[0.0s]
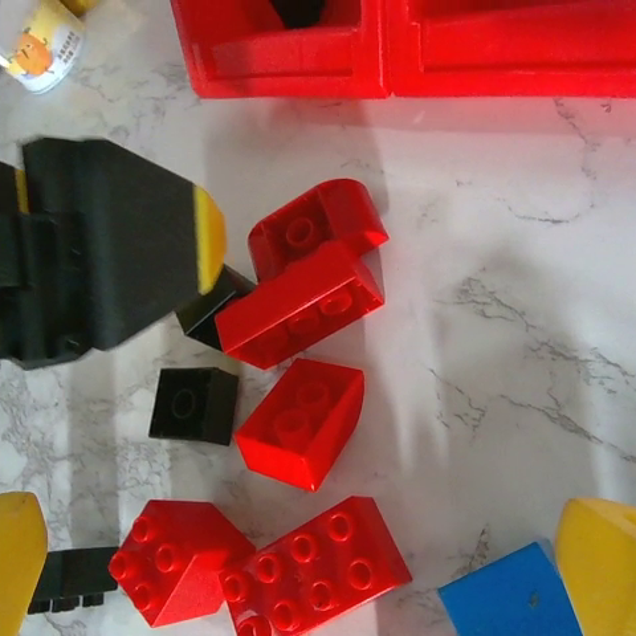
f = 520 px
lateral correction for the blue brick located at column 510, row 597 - Right 5.6 centimetres.
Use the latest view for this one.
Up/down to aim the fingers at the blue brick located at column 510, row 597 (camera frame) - Down.
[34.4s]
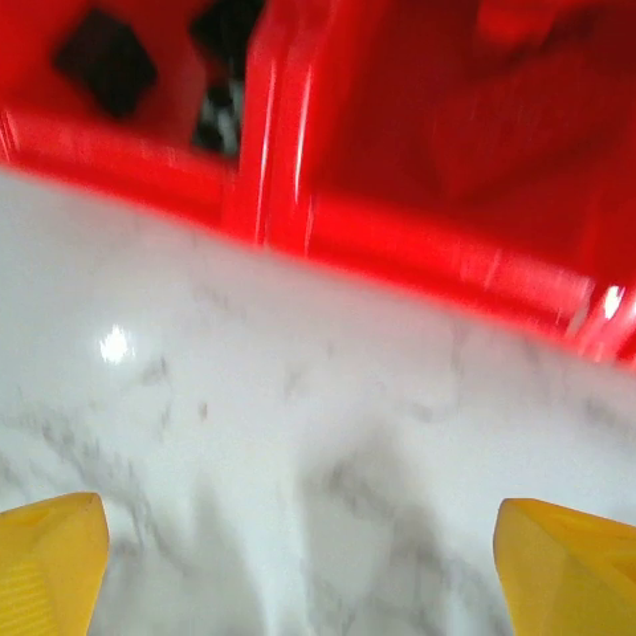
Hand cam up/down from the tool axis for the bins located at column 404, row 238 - Up.
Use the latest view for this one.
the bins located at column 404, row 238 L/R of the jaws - Right.
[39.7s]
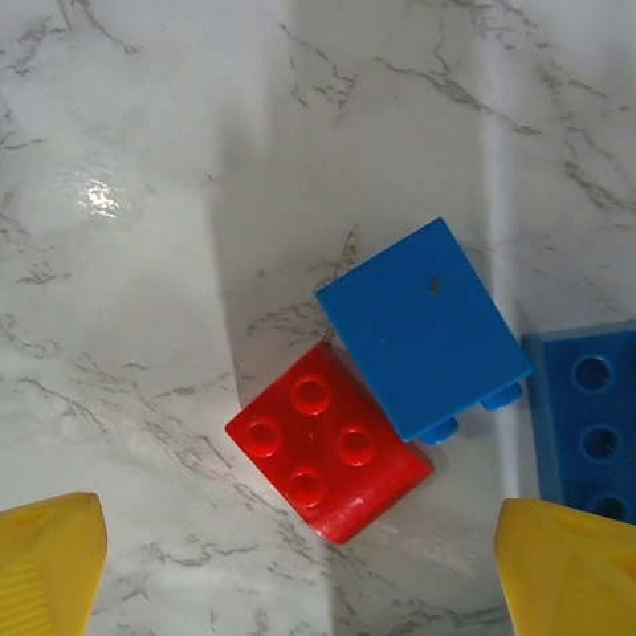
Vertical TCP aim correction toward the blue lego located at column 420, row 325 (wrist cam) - Up.
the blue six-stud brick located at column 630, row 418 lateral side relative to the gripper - Right.
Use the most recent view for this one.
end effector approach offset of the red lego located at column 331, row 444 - 3.3 centimetres.
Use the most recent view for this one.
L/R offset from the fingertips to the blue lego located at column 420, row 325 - Right 2.5 centimetres.
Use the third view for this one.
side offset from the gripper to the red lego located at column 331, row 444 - Right 0.7 centimetres.
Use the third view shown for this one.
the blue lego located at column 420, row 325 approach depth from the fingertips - 3.1 centimetres.
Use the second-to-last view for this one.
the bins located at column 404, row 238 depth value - 16.6 centimetres.
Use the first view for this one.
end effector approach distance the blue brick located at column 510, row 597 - 2.6 centimetres.
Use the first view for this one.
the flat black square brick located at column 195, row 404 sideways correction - Left 4.6 centimetres.
